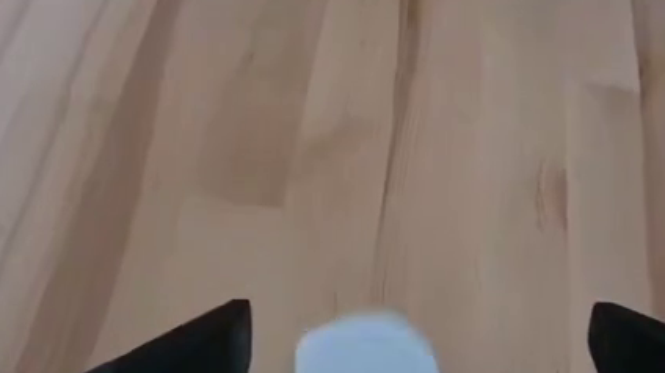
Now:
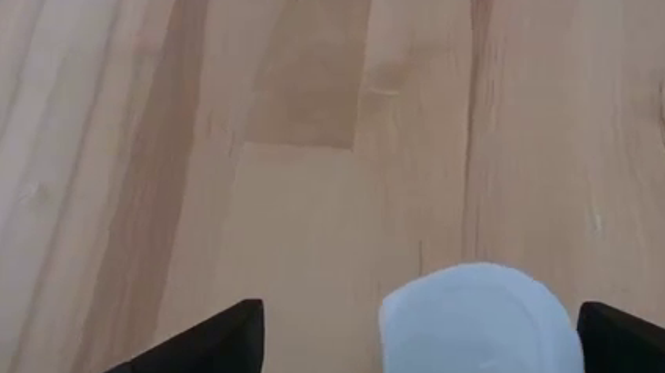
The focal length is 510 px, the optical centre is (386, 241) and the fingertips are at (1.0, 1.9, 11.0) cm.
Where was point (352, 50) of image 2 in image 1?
[291, 117]
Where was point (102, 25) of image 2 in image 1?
[62, 75]
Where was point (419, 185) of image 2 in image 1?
[338, 240]
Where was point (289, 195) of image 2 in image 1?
[224, 241]
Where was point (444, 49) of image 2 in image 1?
[371, 124]
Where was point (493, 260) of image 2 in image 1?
[396, 307]
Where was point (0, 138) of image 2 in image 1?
out of view
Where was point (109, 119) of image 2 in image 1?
[62, 161]
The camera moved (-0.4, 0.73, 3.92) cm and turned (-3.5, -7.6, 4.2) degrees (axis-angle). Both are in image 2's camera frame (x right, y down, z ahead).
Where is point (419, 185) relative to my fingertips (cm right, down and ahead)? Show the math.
In image 1: (338, 240)
Lens distortion: small
Corrected for the turn = (338, 240) rotated by (3.5, 7.6, -4.2) degrees = (405, 210)
Shift in y = 210 - 185 = 25 px
Pixels from centre = 210 - 241 = -31 px
Depth = (focal length * move down - pixels from centre * move ahead) / shift = (510 * 0.73 - (-31) * 3.92) / 25 = (372.3 - (-121.52)) / 25 = 493.82 / 25 = 19.8 cm
Right of the camera = (x - centre x) * depth / focal length = (419 - 386) * 19.8 / 510 = 1.3 cm
Down from the camera = (y - centre y) * depth / focal length = (185 - 241) * 19.8 / 510 = -2.2 cm
Offset = (right, down, depth) - fingertips = (1.3, -2.2, 19.8) - (1.0, 1.9, 11.0) = (0.3, -4.1, 8.8) cm
Between the fingers? no
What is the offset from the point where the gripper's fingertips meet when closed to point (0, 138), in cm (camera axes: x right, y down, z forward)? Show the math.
In image 1: out of view, so can't triangulate
Estimated depth ≈ 21.7 cm
Right of the camera ≈ -16.6 cm
Down from the camera ≈ -4.4 cm
Offset = (right, down, depth) - fingertips = (-16.6, -4.4, 21.7) - (1.0, 1.9, 11.0) = (-17.6, -6.3, 10.7) cm
Between the fingers? no
